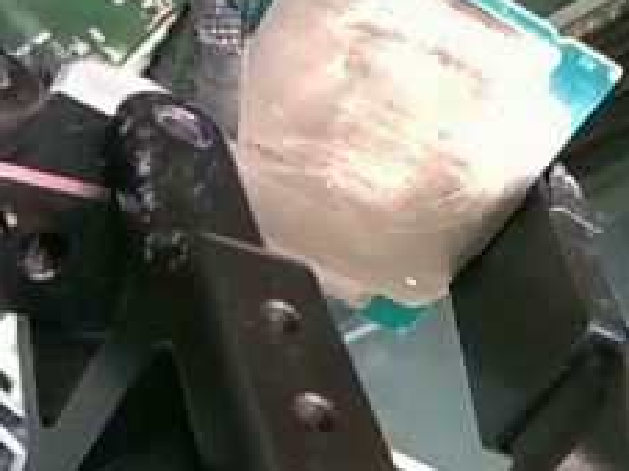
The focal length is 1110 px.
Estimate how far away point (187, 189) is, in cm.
10.3
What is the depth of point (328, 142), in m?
0.141
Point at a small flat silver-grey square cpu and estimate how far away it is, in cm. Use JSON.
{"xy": [403, 145], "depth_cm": 14.1}
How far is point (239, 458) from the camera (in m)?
0.074
